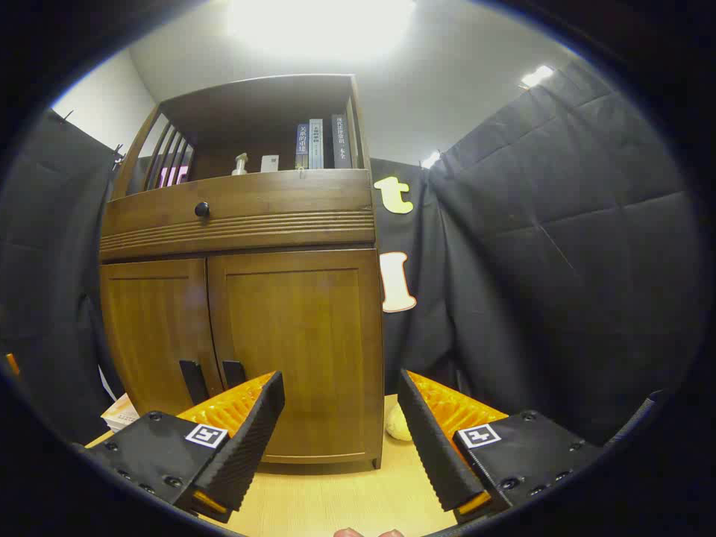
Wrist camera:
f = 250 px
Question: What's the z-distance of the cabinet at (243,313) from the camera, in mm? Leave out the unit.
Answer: 346

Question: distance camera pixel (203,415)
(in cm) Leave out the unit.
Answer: 7.2

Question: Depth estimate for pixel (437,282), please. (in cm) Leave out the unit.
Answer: 116.9

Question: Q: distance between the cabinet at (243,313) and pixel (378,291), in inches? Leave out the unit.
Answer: 8.8

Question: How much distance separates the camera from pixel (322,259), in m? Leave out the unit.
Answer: 0.375

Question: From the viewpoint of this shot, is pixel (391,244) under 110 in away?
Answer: Yes.

